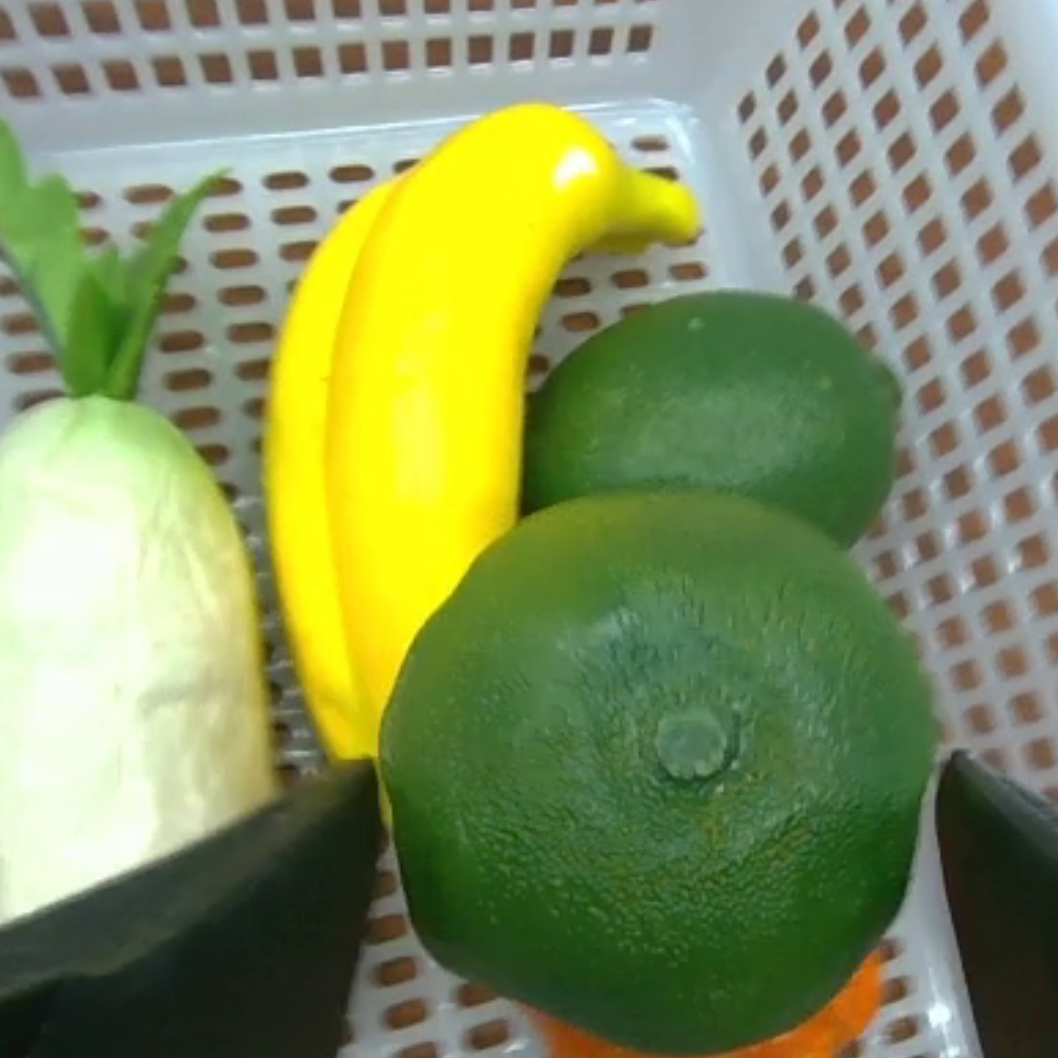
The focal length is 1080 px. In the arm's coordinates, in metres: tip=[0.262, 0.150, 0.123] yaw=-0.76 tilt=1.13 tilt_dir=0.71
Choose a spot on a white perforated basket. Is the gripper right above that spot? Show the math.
White perforated basket: pixel (922, 157)
Where the gripper would land: (655, 785)
Error right in the image ≈ 0.067 m
Error up in the image ≈ 0.145 m
Image right, in the arm's axes = (cos(yaw), sin(yaw)) = (cos(-0.76), sin(-0.76)) = (0.725, -0.689)
Image up, in the arm's axes = (-sin(yaw), cos(yaw)) = (0.689, 0.725)
Move = error right × image right + error up × image up = 0.067 × (0.725, -0.689) + 0.145 × (0.689, 0.725) = (0.148, 0.059) m
Goal = tip + move = (0.262, 0.150) + (0.148, 0.059) = (0.410, 0.209) m
Distance to move = √(0.148² + 0.059²) = 0.159 m
Lined up (within 0.02 m)? 0.159 ≥ 0.02, so no
